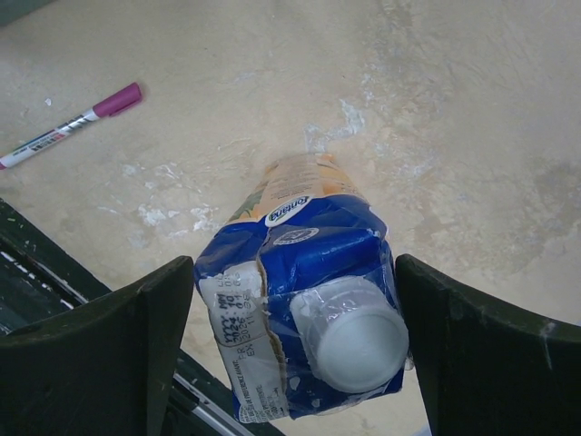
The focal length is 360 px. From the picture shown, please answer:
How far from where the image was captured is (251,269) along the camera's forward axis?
0.112m

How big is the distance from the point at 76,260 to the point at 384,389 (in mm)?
331

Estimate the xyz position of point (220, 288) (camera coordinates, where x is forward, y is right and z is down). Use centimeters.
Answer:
(11.1, -2.4, 2.0)

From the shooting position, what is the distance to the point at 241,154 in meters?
0.320

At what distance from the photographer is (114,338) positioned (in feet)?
0.275

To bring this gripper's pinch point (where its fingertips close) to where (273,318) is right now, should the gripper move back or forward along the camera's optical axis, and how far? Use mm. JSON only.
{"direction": "back", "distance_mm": 39}

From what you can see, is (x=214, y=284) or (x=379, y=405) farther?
(x=379, y=405)

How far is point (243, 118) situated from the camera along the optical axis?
1.020 ft

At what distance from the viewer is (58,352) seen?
0.065m

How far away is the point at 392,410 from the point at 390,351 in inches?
15.10

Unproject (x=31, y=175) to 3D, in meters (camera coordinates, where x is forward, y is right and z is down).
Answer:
(0.313, -0.236, -0.042)

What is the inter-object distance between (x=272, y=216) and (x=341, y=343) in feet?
0.217

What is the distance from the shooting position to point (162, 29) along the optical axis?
0.285 m

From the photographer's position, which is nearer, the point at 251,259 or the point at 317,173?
the point at 251,259

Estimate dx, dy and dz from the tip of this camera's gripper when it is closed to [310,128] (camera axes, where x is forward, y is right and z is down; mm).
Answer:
(168, 14, -100)

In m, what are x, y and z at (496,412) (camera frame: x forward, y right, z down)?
(0.075, 0.043, 0.041)

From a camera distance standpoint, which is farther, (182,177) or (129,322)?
(182,177)

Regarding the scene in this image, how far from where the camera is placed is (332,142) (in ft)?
1.057

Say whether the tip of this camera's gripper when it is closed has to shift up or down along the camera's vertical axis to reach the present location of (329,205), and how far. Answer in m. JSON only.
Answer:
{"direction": "up", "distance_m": 0.023}

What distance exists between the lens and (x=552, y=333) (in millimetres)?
66

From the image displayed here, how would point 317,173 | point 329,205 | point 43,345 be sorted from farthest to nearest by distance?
point 317,173 → point 329,205 → point 43,345

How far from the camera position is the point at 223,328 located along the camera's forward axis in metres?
0.113

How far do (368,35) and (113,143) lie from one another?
0.237 metres

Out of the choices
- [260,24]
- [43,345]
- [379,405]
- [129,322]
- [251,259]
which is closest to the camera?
[43,345]

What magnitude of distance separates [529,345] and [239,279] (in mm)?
77

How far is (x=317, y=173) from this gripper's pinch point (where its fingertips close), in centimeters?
8.0

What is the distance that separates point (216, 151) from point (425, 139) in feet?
0.625
